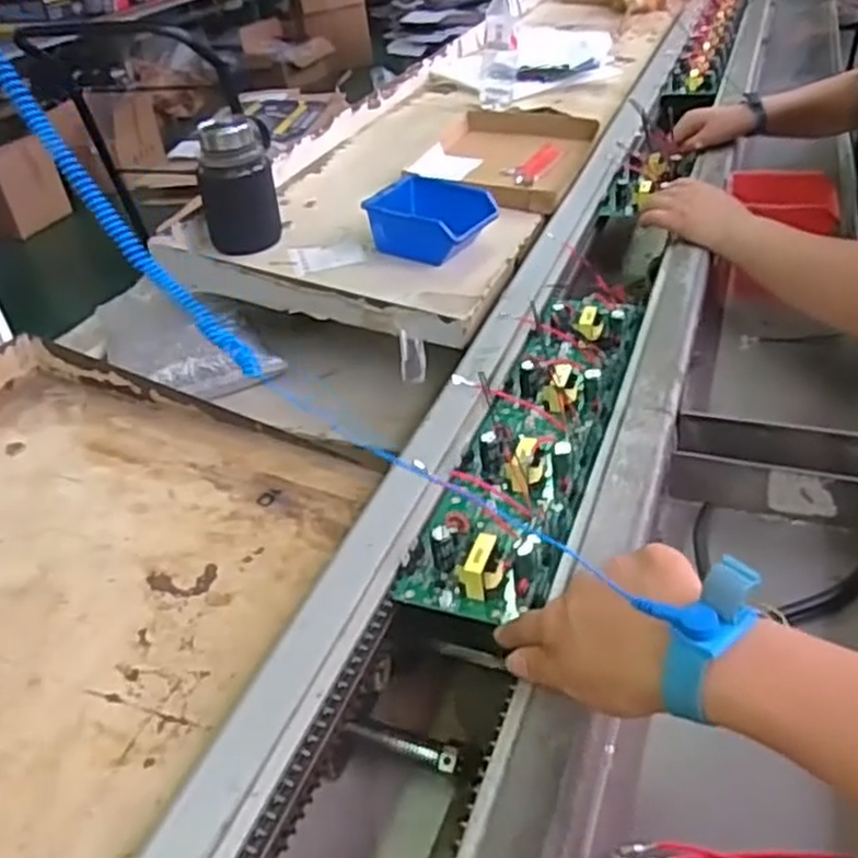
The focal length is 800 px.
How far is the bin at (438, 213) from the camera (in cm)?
96.9
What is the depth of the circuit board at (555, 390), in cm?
71.3
